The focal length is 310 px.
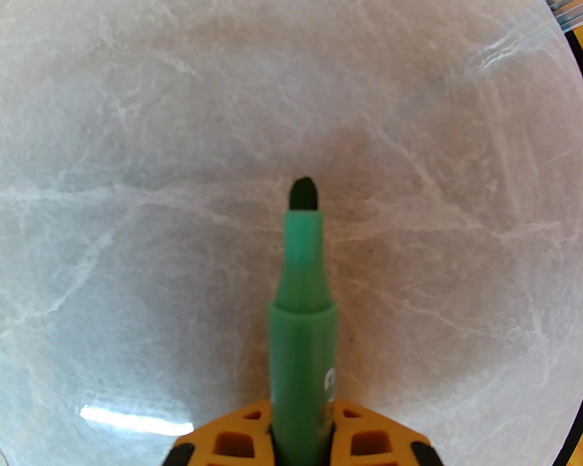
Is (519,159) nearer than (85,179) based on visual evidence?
No

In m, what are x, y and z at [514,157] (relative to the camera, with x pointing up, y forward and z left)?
(0.043, 0.105, -0.099)

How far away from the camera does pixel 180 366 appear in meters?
0.09

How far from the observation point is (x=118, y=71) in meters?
0.08

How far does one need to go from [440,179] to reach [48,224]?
14.2cm

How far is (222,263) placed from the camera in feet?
0.29

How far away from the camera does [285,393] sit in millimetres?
61

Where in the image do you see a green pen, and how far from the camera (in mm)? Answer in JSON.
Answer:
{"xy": [303, 346], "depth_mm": 60}

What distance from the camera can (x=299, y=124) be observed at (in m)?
0.09

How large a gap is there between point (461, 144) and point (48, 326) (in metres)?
0.17

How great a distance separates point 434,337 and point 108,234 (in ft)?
0.39

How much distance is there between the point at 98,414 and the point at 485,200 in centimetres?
17.3

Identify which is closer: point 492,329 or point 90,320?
point 90,320

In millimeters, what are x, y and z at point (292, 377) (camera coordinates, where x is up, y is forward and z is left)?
(-26, 61, 1)

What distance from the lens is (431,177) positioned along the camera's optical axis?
0.323 ft

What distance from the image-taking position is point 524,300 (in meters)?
0.11

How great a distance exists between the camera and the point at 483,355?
106mm
